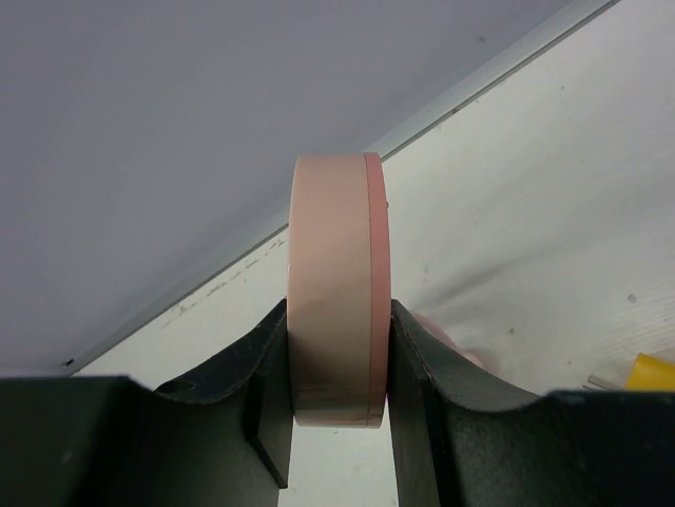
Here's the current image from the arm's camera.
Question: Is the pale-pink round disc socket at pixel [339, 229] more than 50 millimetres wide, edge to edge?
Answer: No

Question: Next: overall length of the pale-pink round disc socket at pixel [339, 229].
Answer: 8.0 centimetres

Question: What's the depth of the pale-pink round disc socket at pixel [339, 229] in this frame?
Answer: 11.1 centimetres

